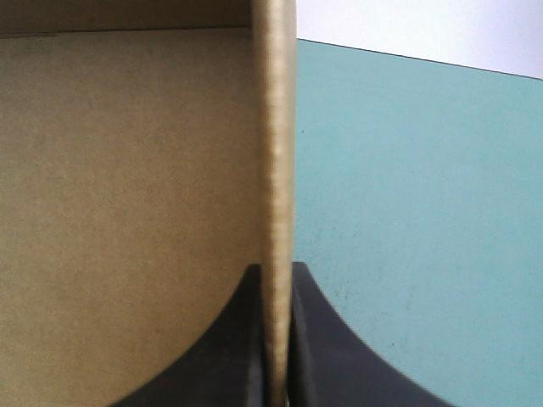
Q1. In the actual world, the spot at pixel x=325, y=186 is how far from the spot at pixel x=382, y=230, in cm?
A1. roughly 7.8 centimeters

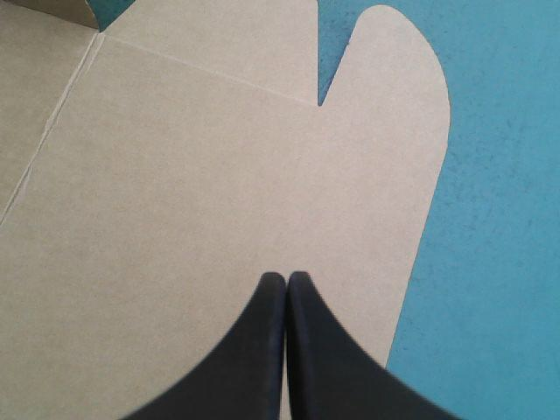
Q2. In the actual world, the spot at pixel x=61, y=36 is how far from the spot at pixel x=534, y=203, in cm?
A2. roughly 38.2 centimeters

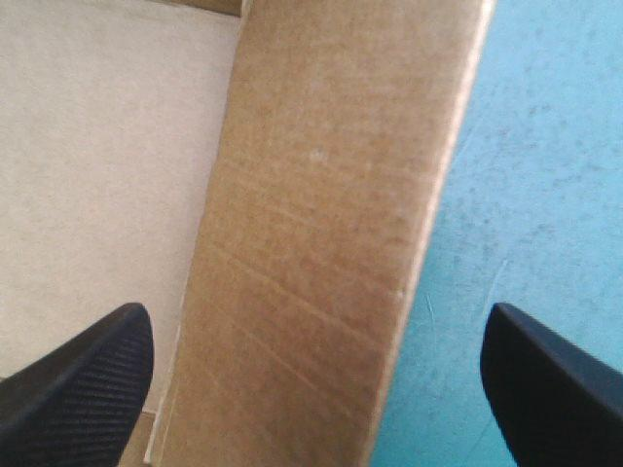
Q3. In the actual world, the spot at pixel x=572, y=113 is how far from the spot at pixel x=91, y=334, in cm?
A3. roughly 19.0 centimeters

